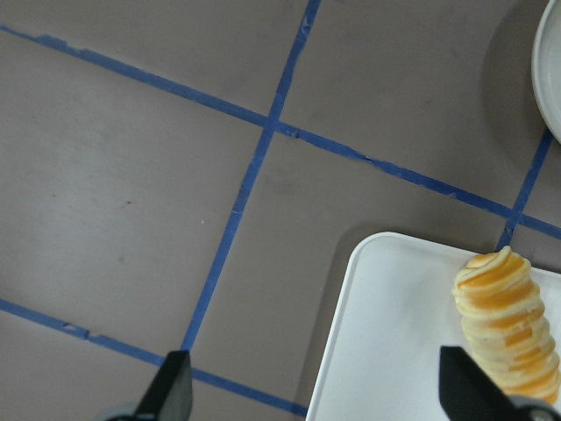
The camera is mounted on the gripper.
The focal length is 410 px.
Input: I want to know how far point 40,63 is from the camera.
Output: 35.3 centimeters
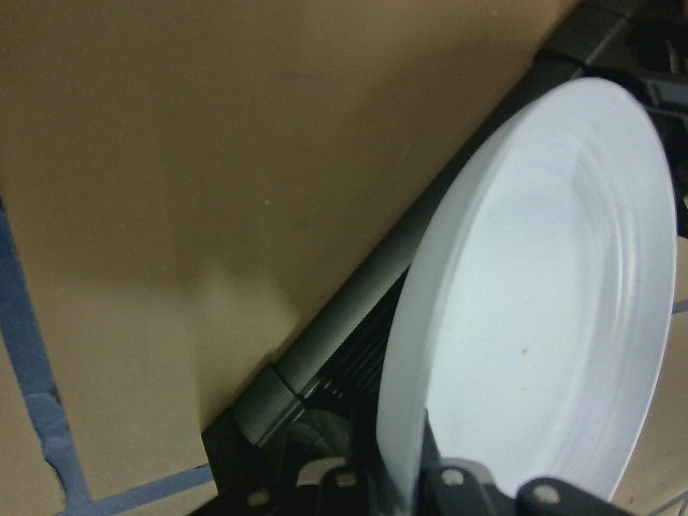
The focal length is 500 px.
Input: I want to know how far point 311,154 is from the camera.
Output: 17.0 centimeters
